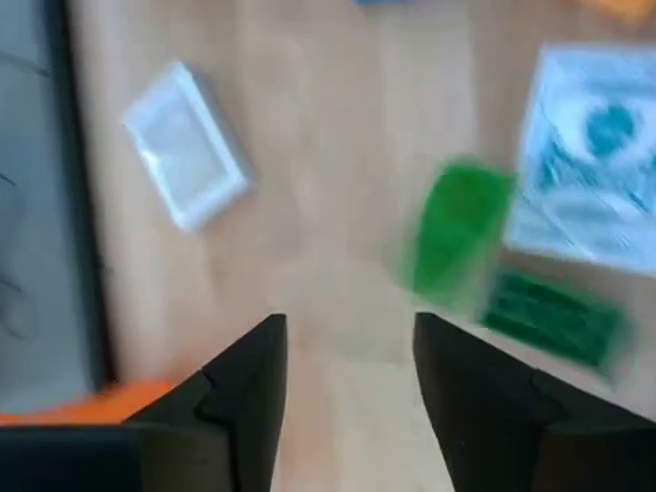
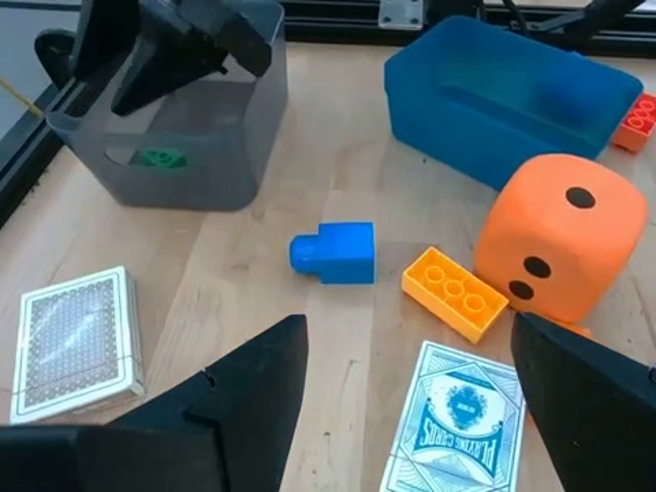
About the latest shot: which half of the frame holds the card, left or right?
right
